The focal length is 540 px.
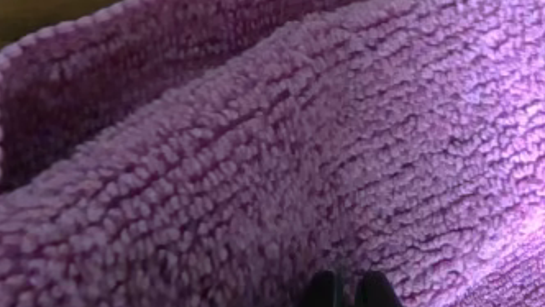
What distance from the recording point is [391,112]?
0.103m

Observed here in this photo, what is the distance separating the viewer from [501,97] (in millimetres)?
109

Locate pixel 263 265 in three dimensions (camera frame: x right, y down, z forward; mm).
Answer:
(-1, 20, 97)

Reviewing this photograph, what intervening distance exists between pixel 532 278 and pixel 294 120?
7.7 centimetres

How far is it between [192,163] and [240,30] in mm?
29

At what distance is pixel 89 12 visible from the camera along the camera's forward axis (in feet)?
0.322

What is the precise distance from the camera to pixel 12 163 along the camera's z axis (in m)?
0.092

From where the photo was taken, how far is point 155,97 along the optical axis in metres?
0.101

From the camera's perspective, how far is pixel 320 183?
10.0cm

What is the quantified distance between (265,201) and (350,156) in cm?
1.8

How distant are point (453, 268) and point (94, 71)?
0.079 metres

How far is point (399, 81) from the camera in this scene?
0.103 meters

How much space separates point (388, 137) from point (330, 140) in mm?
12

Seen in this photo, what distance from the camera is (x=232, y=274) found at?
9.5 cm

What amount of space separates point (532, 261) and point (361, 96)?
6.6 cm

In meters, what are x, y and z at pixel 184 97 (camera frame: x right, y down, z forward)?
(-0.015, -0.010, 0.097)

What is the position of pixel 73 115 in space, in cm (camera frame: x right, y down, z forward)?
(-3.4, -0.7, 9.6)

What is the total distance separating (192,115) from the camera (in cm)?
9.5
